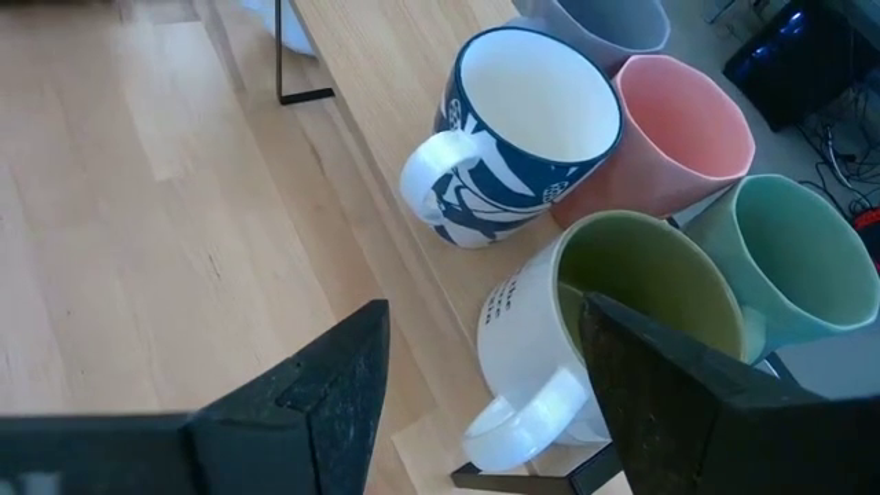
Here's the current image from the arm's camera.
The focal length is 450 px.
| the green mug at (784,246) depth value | 24.8 centimeters |
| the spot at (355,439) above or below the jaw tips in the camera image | below |
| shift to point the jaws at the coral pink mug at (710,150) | 14.4 centimeters right / 1.8 centimeters up |
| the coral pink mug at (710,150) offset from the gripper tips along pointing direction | 16.2 centimeters |
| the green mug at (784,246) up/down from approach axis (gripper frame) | 3.1 centimeters down |
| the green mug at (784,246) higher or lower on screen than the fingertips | higher |
